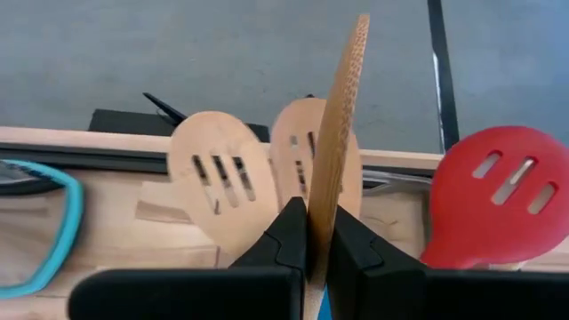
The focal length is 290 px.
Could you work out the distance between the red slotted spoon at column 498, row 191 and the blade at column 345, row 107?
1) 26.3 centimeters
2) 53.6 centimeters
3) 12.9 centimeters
3) 12.9 centimeters
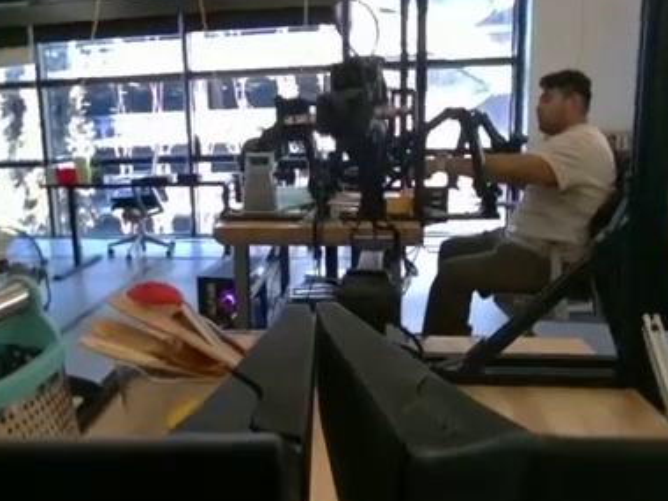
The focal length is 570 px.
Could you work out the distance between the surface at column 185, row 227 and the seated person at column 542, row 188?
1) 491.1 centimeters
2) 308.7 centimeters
2) 308.7 centimeters
